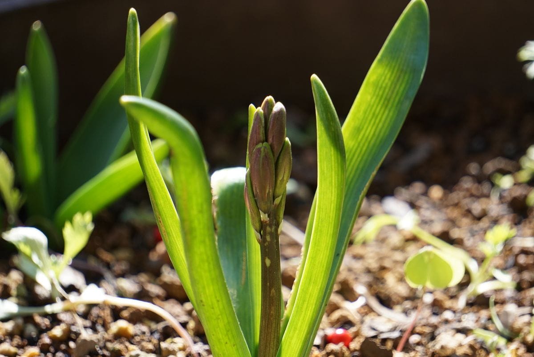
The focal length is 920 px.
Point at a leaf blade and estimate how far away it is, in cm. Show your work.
Location: (111, 115)
Edge pixels: (59, 199), (173, 14)
Size in pixels = √((173 - 59)² + (199 - 14)²) = 217 px
Physical size ≈ 8.8 cm
Distance = focal length · physical size / size in pixels = 920 · 8.8 / 217 = 37.3 cm
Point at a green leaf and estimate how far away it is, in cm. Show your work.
Location: (150, 162)
Edge pixels: (131, 8), (192, 301)
Size in pixels = √((192 - 131)² + (301 - 8)²) = 299 px
Physical size ≈ 7.3 cm
Distance = focal length · physical size / size in pixels = 920 · 7.3 / 299 = 22.5 cm
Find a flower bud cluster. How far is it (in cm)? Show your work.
Location: (268, 164)
Edge pixels: (258, 235), (271, 97)
Size in pixels = √((271 - 258)² + (235 - 97)²) = 139 px
Physical size ≈ 3.2 cm
Distance = focal length · physical size / size in pixels = 920 · 3.2 / 139 = 21.2 cm
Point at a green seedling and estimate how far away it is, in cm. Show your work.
Location: (454, 252)
Edge pixels: (366, 221), (513, 282)
Size in pixels = √((513 - 366)² + (282 - 221)²) = 159 px
Physical size ≈ 5.4 cm
Distance = focal length · physical size / size in pixels = 920 · 5.4 / 159 = 31.2 cm
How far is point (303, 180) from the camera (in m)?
0.427
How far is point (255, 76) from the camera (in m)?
0.501
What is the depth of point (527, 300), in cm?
30.1
